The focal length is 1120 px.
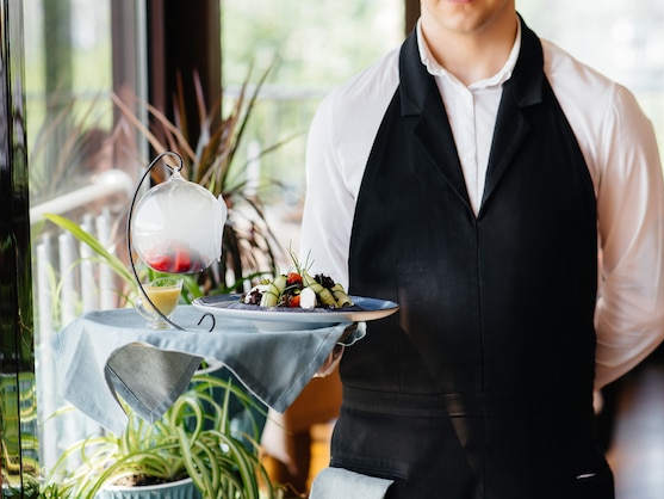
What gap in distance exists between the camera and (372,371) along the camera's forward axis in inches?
72.0

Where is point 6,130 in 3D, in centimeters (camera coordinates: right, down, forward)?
(-51, -19, 176)

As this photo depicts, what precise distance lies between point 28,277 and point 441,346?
703mm

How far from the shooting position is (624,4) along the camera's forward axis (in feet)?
22.0

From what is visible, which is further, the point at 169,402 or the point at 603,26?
the point at 603,26

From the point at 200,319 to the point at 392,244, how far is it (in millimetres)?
370

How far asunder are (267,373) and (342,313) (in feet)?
0.42

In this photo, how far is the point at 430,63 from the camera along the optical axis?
71.2 inches

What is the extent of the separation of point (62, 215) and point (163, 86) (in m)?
0.93

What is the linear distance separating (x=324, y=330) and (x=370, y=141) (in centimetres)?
44

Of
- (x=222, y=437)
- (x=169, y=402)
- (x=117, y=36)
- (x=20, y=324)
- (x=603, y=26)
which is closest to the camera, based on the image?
(x=169, y=402)

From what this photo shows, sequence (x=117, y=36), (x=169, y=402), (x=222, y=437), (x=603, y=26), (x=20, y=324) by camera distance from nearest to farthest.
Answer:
(x=169, y=402) < (x=20, y=324) < (x=222, y=437) < (x=117, y=36) < (x=603, y=26)

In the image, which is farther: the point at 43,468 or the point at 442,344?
the point at 43,468

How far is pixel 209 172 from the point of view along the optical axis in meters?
2.84

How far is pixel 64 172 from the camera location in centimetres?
284

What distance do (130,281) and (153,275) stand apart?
5cm

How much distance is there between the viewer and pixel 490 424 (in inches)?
69.5

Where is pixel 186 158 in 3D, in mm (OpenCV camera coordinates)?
(-393, -246, 3026)

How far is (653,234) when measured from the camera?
180cm

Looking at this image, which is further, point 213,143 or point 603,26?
point 603,26

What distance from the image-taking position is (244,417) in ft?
9.35

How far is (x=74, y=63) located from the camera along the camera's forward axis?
2.95 m

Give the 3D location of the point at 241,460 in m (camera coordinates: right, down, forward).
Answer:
(-0.20, 0.46, 2.43)
